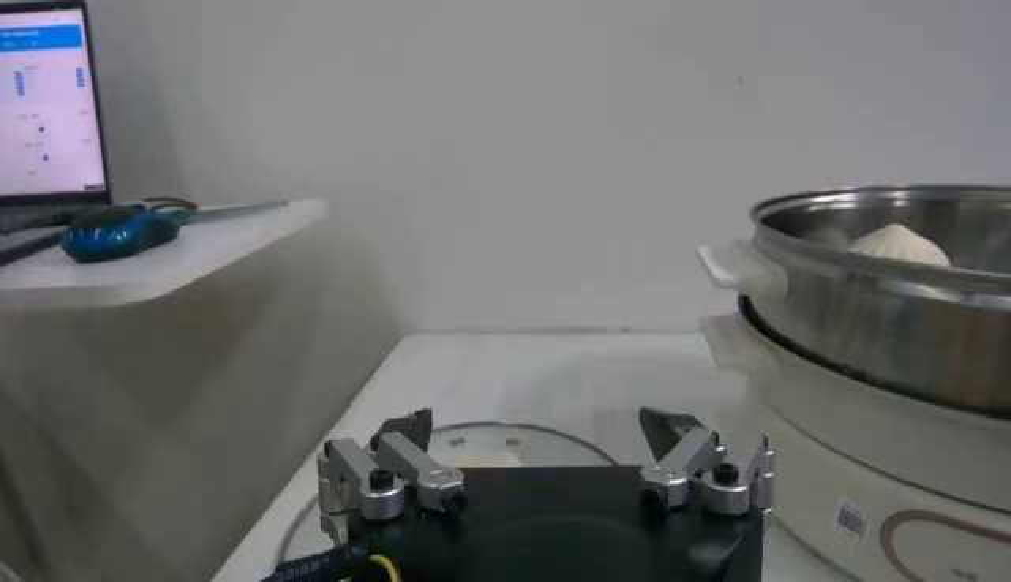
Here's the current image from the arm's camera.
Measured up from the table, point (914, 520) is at eight centimetres.
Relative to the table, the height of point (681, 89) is thirty-two centimetres.
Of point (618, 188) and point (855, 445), point (855, 445) is lower.
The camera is thirty-one centimetres above the table.
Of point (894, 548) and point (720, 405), point (720, 405) is lower.
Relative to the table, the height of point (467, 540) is twenty-one centimetres.
